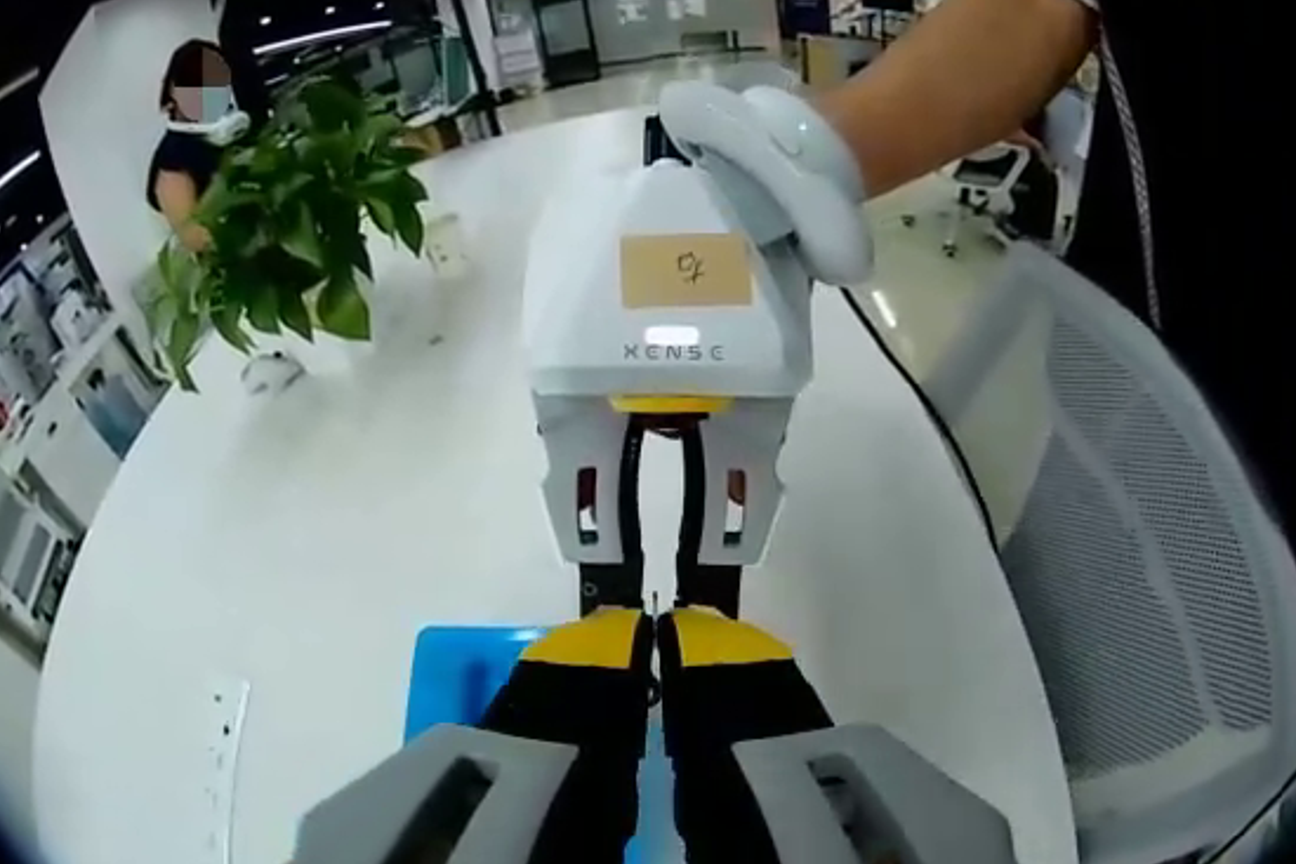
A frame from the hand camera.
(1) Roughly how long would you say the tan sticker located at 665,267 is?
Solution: 2.5cm
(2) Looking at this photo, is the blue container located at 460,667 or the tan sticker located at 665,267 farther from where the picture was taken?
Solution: the blue container
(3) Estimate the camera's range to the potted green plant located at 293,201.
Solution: 34.2cm
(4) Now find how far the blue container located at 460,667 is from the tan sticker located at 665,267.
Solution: 28.4cm
